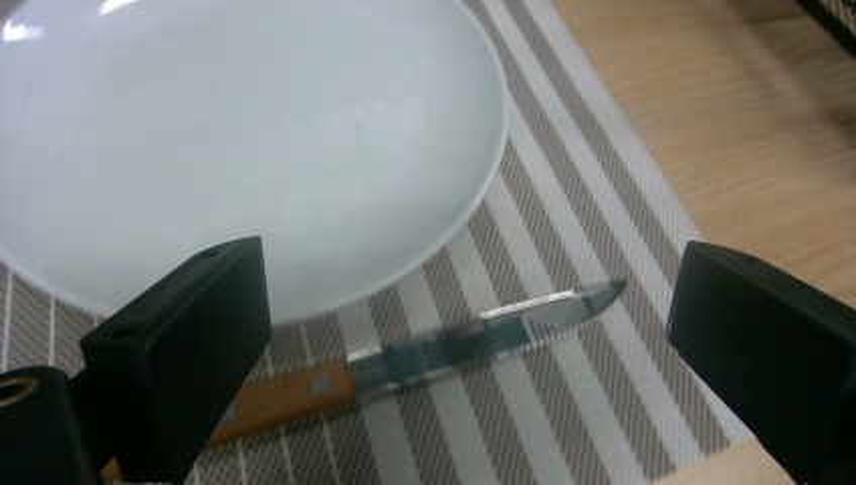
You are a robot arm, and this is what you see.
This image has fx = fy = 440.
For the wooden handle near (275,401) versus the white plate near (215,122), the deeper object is the white plate.
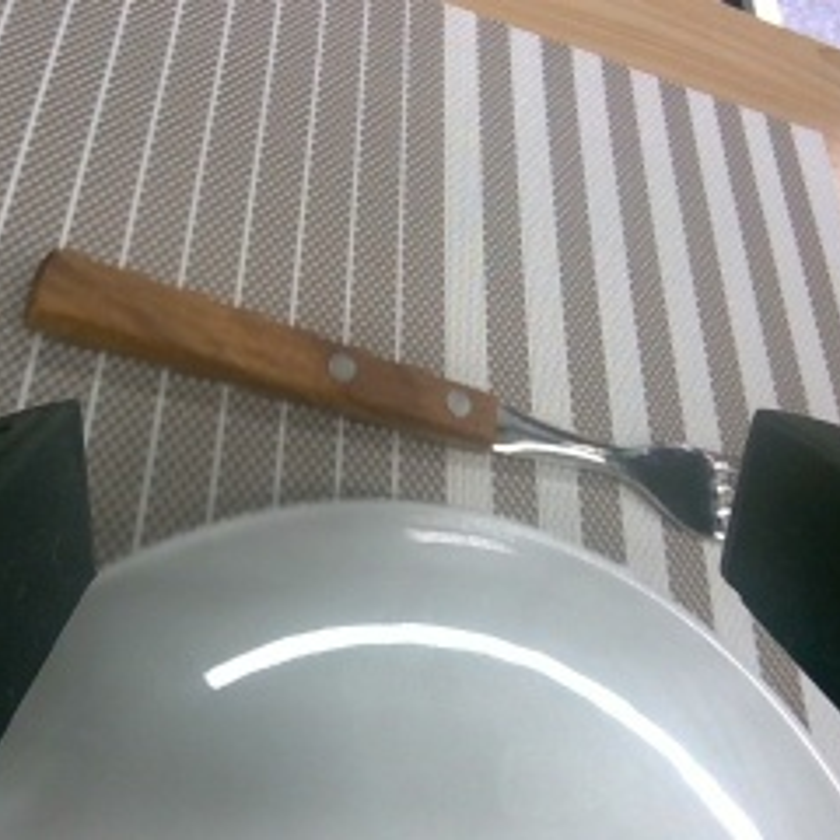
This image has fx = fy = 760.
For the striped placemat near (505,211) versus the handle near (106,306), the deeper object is the striped placemat.
